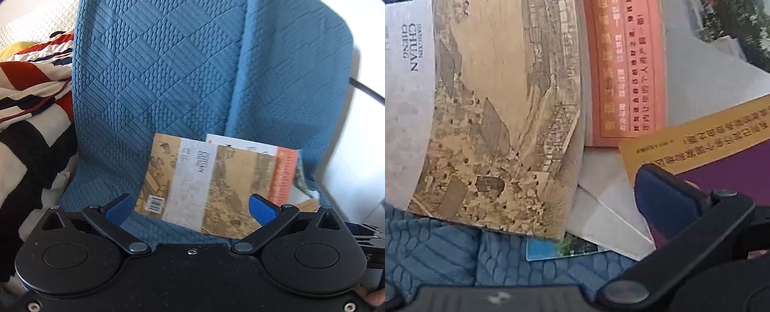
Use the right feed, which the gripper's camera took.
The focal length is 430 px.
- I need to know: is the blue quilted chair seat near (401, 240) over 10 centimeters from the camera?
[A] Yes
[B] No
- A
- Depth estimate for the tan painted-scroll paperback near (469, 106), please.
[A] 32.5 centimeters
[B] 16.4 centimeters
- A
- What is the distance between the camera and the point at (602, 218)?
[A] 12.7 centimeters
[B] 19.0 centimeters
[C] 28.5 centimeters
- C
